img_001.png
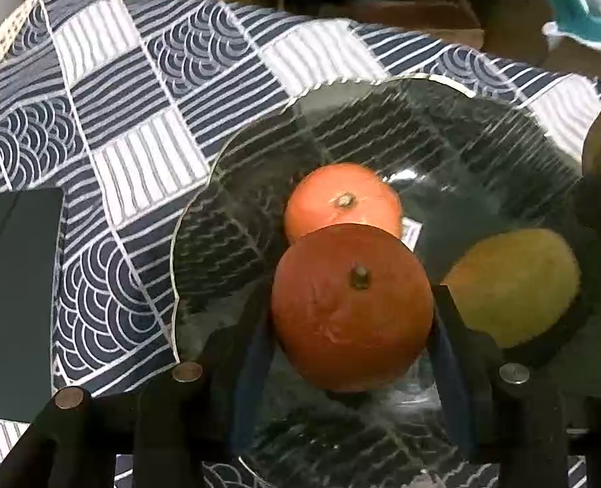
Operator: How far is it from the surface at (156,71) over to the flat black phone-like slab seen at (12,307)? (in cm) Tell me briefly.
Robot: Estimated: 20.2 centimeters.
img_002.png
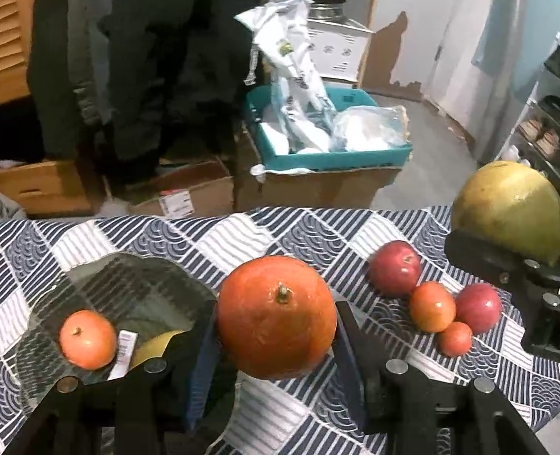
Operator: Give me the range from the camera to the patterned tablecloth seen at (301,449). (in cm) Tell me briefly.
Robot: Depth: 22.5 centimeters.
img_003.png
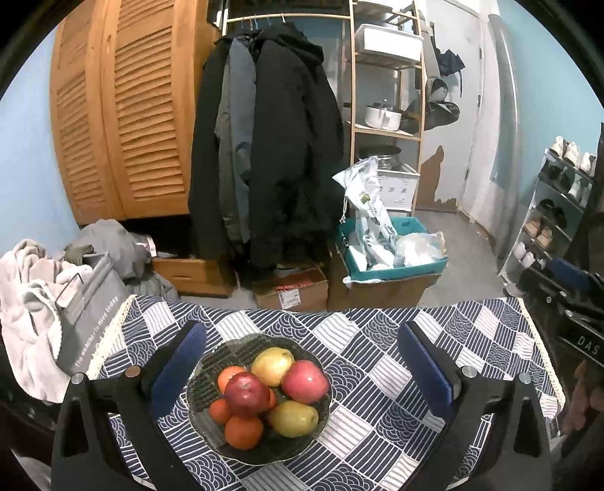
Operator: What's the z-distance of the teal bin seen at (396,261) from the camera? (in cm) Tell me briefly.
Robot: About 70.5 centimeters.
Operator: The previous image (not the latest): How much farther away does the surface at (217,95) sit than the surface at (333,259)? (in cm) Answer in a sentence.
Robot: My estimate is 19.9 centimeters.
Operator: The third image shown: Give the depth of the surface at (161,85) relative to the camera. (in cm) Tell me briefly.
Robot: About 45.8 centimeters.
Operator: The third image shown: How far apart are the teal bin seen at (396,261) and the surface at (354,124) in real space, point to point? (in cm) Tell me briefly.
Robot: Roughly 49.9 centimeters in a straight line.
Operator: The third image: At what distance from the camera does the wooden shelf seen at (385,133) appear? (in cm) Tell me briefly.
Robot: 74.1 centimeters, roughly.
